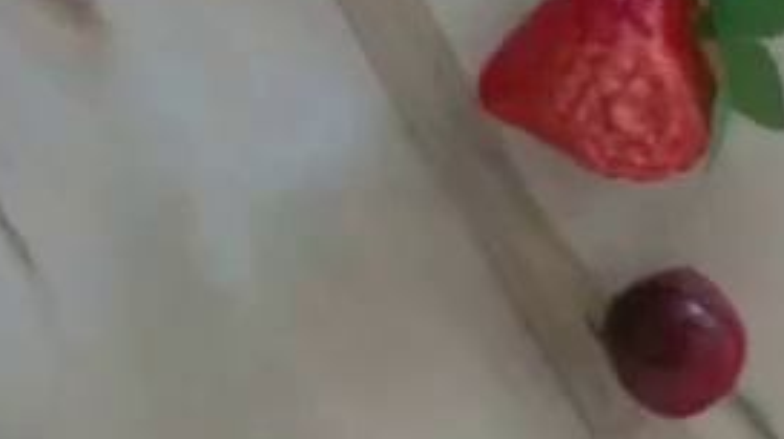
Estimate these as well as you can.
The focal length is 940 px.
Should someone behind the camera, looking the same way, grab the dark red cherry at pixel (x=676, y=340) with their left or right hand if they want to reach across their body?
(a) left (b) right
(a)
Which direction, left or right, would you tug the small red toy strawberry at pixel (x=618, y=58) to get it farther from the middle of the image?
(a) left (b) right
(b)
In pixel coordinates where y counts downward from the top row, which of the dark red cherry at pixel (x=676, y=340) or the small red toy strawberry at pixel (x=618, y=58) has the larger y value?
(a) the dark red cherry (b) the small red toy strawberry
(a)
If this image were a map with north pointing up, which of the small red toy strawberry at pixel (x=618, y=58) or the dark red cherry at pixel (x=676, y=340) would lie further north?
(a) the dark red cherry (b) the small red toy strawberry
(b)
